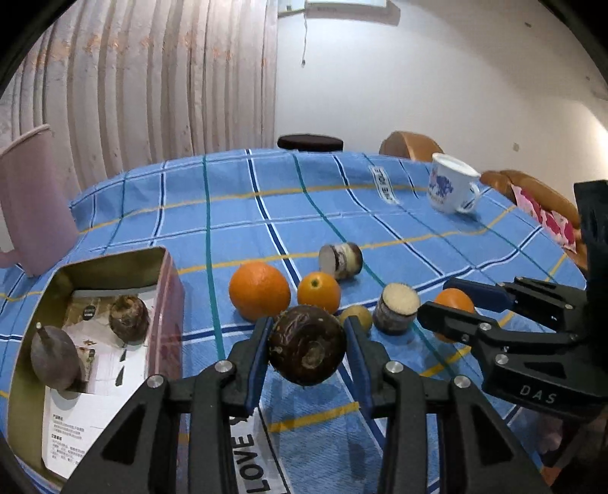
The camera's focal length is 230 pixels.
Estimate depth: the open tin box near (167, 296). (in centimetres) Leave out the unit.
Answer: 14.3
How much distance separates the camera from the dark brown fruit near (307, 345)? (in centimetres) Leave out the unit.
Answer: 9.9
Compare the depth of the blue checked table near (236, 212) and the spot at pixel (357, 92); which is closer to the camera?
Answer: blue checked table near (236, 212)
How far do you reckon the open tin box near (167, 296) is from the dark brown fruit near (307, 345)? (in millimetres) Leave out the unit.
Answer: 109
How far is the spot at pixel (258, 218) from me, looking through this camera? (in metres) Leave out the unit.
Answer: 0.304
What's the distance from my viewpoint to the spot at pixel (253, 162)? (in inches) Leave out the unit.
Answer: 14.3
